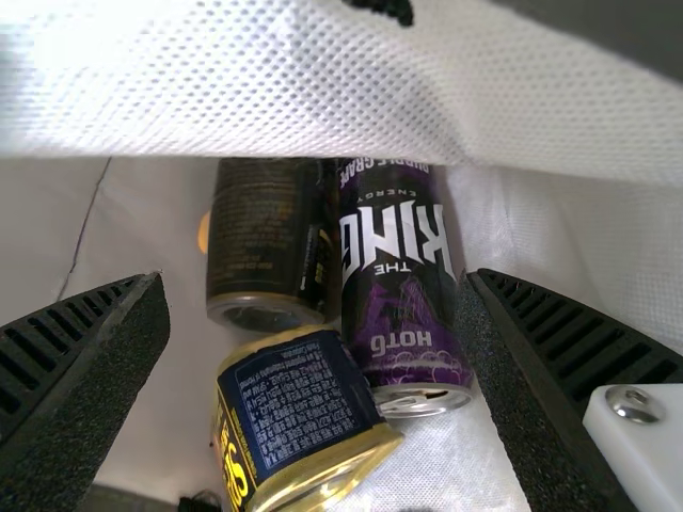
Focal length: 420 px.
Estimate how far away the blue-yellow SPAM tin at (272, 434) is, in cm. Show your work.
Physical size ≈ 6.5 cm
Opposite edges: (221, 467), (364, 378)
Apparent size = √((364 − 221)² + (467 − 378)²) = 168 px
Depth = focal length × physical size ÷ apparent size = 420 × 6.5 ÷ 168 = 16.2 cm
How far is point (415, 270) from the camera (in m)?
0.19
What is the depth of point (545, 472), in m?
0.07
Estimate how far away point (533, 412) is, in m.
0.07
